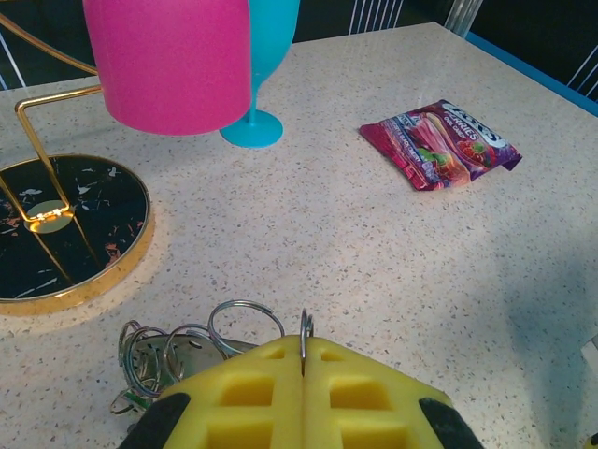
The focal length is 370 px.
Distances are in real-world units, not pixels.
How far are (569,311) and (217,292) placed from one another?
31.2 centimetres

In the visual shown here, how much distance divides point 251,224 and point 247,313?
0.09 meters

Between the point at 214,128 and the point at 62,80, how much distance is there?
14.71 inches

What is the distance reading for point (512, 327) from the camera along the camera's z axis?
1.001ft

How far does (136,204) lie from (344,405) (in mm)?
288

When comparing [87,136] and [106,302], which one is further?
[87,136]

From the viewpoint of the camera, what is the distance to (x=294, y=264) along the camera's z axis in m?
0.32

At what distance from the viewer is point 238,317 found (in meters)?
0.28

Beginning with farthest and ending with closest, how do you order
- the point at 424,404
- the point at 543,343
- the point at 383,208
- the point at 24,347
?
the point at 383,208 → the point at 543,343 → the point at 24,347 → the point at 424,404

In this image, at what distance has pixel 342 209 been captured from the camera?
1.209 feet

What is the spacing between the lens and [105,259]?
0.28 meters

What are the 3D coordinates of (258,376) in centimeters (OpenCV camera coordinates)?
(-0.8, 3.0, 7.2)

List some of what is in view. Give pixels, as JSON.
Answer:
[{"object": "keyring", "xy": [305, 326]}]

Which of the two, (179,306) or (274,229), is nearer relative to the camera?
(179,306)

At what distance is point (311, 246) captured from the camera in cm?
33.4

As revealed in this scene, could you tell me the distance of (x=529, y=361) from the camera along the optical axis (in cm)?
28.8

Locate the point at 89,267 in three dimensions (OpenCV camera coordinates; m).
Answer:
(-0.156, 0.032, 0.269)

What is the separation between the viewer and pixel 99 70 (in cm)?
18.1
